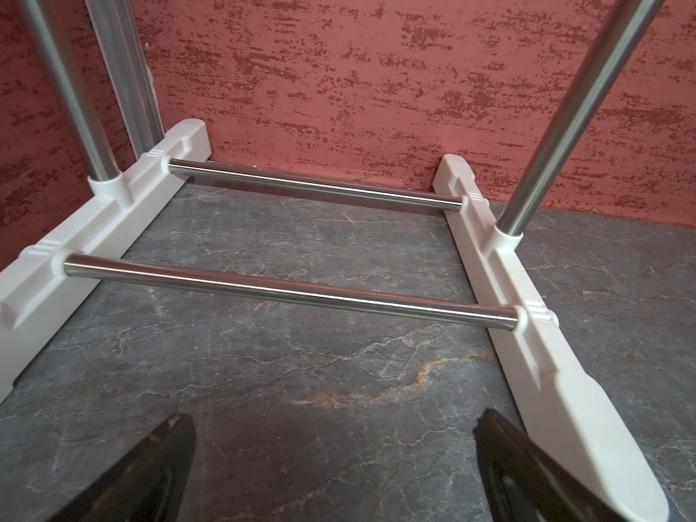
Measured along the approach axis, the fingertips are short of the steel bar at (79,265) by 12.7 centimetres.
To reach the steel bar at (79,265), the hand has to go left.
